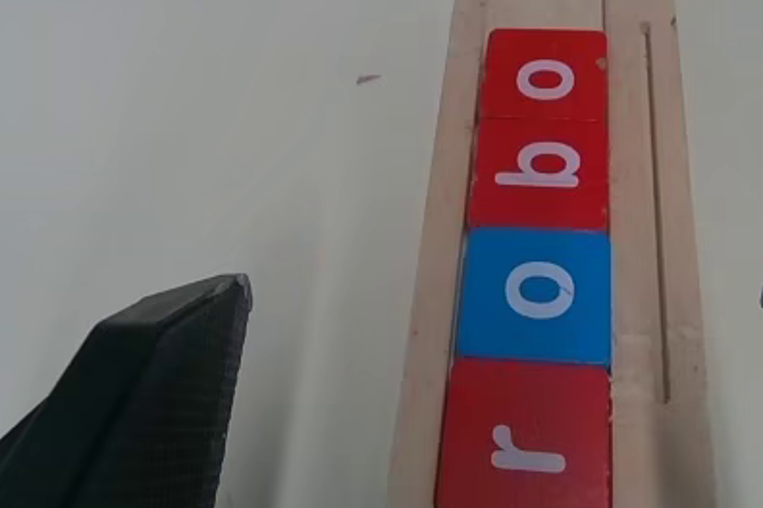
Give the depth of the red tile seen at (528, 428) relative to the camera. Tell me briefly.
Roughly 14.3 cm from the viewpoint.
Would you say the blue tile seen at (536, 285) is wider than 7 cm? Write 1 for yes and 0 for no.
0
From this vantage point, how far off is the blue tile seen at (536, 285)? Tell me briefly.
Roughly 15.9 cm from the viewpoint.
